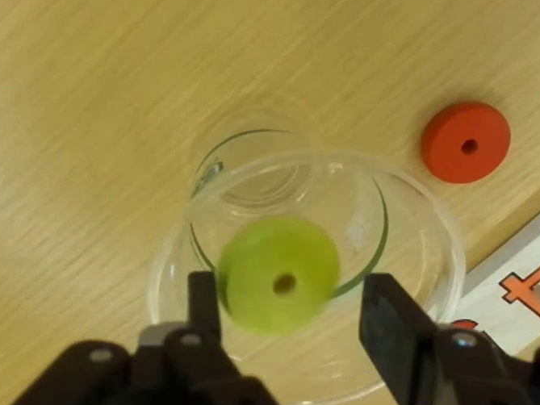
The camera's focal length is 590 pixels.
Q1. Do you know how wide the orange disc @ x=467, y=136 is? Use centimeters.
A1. 4 cm

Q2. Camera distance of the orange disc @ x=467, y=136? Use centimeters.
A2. 26 cm

